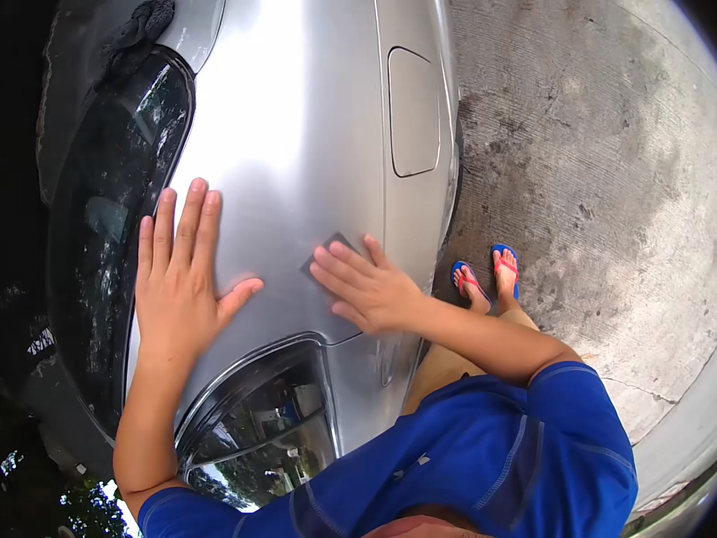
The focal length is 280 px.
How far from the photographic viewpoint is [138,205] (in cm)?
22.3

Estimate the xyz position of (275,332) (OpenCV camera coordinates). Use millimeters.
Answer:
(-112, 85, 355)

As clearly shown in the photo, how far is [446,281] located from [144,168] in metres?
1.284

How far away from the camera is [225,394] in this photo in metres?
0.334

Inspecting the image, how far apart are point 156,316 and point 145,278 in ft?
0.133

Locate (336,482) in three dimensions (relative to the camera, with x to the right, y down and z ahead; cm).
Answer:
(-2.0, 21.5, 21.8)

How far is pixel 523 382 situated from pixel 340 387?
340mm

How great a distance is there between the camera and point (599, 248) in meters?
0.836

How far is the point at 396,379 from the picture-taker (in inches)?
33.28

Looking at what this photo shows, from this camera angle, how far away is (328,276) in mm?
343

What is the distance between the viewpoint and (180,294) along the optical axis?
0.741ft

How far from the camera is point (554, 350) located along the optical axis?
29.0 cm

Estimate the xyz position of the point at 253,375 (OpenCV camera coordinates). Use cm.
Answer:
(-14.9, 15.2, 35.6)

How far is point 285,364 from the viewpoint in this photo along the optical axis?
0.401 meters

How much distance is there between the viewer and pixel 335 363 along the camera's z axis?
0.461 metres
